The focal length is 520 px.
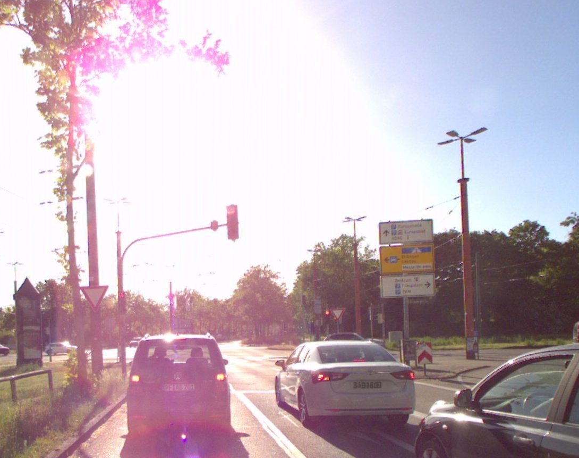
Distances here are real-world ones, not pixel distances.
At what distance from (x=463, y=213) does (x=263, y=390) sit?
70.1 ft

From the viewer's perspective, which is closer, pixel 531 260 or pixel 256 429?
pixel 256 429

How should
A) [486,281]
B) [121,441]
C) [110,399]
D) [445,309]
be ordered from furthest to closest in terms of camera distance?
[445,309] → [486,281] → [110,399] → [121,441]

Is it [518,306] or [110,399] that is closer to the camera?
[110,399]

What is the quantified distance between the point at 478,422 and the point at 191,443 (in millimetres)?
4140

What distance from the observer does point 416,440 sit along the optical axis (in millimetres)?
5194

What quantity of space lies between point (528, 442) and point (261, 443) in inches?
170

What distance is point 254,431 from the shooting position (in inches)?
315

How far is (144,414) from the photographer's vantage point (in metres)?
7.38

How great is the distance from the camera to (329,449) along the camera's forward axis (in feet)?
22.9

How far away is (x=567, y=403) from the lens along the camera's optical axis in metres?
3.65

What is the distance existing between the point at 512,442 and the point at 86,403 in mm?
8483

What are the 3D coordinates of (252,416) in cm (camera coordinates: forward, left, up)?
(959, 71, -351)

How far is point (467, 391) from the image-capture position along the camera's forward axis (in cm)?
452

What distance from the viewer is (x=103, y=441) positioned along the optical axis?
6849 mm

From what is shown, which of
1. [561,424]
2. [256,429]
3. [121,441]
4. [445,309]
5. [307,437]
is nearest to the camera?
[561,424]

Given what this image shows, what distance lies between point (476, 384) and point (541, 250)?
7313 cm

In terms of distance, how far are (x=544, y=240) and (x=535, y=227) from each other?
2.34 meters

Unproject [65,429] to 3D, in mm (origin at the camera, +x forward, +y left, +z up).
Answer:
(6976, 3391, -2935)

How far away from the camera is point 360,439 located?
7583 millimetres

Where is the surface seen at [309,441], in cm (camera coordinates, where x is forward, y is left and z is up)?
(736, -30, -303)

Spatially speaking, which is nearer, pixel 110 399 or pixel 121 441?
pixel 121 441

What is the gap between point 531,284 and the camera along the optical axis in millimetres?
69060
